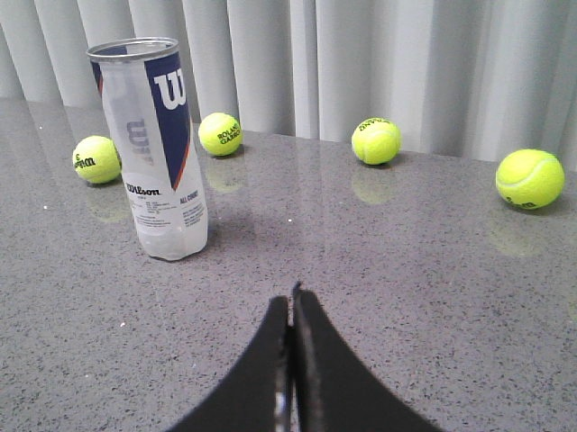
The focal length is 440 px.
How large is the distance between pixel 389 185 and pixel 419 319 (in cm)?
25.4

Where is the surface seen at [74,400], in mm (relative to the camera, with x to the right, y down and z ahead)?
(-148, 136, 313)

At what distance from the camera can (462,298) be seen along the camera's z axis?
1.261 ft

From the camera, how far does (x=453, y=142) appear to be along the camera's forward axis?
68.1 cm

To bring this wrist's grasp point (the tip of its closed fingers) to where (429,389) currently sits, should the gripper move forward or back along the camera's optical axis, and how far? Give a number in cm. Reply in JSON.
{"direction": "forward", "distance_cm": 18.9}

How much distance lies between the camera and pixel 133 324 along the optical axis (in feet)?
1.239

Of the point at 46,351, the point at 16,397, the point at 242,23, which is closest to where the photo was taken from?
the point at 16,397

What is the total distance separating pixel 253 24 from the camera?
731 mm

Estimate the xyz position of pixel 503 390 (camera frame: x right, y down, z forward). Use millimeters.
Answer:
(147, 124, 302)

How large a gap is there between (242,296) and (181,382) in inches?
3.90

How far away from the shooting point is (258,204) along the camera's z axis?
1.834 ft

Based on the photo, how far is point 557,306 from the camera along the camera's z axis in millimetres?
369

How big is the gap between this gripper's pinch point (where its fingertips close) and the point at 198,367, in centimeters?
24.3

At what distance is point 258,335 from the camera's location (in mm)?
91

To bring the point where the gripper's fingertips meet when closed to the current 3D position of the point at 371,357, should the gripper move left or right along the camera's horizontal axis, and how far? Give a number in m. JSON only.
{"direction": "right", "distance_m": 0.061}

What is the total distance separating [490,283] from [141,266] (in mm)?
333

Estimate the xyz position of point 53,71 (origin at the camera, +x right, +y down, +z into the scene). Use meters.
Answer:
(-0.524, -0.303, 1.012)

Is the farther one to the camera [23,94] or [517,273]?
[23,94]

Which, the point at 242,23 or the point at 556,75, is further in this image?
the point at 242,23

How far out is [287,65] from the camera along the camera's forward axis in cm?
75.4

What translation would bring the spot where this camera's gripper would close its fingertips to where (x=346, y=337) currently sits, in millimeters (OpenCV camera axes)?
(45, 72, 235)

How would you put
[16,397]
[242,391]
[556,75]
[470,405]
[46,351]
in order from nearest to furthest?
[242,391] → [470,405] → [16,397] → [46,351] → [556,75]

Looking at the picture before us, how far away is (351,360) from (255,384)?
0.019 m

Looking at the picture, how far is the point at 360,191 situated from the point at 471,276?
0.657ft

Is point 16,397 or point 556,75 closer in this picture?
point 16,397

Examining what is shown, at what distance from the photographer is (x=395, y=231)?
485mm

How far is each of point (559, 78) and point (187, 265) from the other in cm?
51.9
